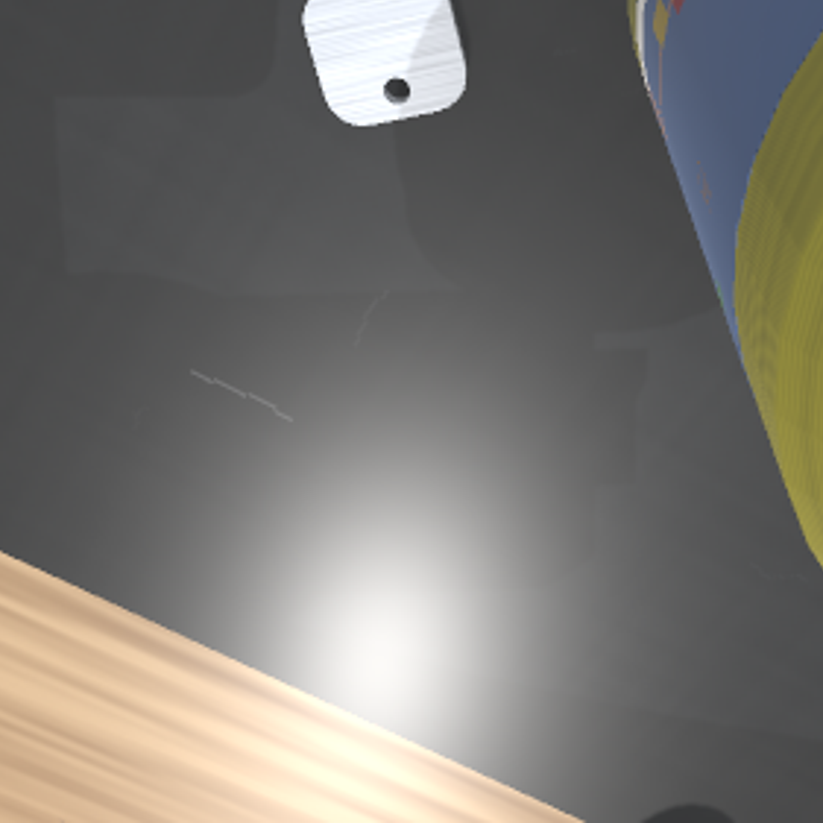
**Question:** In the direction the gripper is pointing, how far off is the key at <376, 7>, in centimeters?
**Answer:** 10.4 cm

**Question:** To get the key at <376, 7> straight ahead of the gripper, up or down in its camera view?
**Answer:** up

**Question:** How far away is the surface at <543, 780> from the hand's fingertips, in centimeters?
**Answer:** 16.4 cm

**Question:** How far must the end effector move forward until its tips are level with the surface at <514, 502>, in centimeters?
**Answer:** 11.0 cm

